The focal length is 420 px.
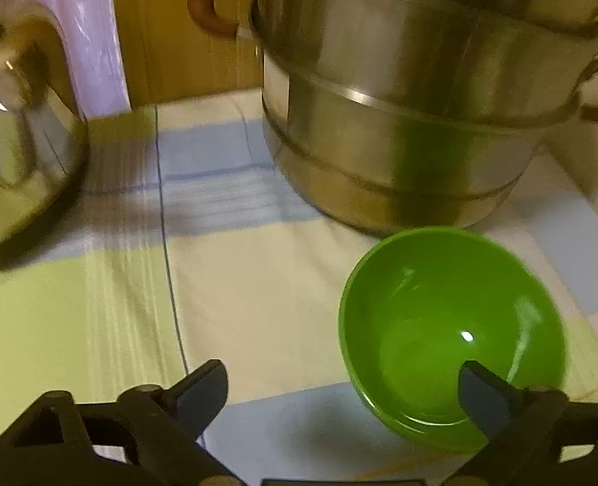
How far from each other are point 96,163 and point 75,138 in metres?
0.058

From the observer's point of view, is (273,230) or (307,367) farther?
(273,230)

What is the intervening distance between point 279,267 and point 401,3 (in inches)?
8.43

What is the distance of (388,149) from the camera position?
0.270m

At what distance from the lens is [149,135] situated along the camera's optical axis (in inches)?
16.63

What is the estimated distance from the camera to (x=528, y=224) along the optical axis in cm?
38.1

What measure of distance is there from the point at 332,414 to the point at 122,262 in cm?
20.5

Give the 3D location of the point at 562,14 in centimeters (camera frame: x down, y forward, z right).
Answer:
(-14.5, 19.4, 15.7)

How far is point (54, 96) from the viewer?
0.945 ft

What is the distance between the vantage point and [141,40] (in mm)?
387

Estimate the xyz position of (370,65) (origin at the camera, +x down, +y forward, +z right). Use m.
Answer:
(-0.107, 0.235, 0.041)

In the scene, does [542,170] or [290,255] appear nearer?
[290,255]

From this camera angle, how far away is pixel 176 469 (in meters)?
0.064

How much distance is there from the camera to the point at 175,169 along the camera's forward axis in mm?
392

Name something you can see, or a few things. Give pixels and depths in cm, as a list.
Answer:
- checked cloth [253,268]: 33.3 cm
- big stacked steamer pot [428,93]: 23.5 cm

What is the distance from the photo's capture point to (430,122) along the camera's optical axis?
0.247 m

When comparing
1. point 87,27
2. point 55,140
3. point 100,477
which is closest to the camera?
point 100,477

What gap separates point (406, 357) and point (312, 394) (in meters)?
0.072
